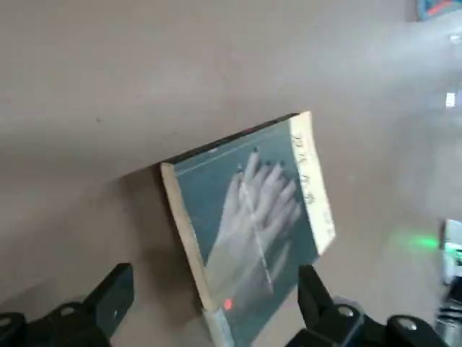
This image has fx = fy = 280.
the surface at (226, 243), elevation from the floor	1.2 in.
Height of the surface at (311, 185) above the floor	0.7 in.
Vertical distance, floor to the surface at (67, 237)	0.0 in.
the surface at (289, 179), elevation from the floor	0.8 in.
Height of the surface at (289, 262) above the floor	1.0 in.
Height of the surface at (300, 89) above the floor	0.0 in.
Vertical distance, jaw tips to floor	2.7 in.
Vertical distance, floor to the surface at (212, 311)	1.2 in.
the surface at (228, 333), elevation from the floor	1.3 in.
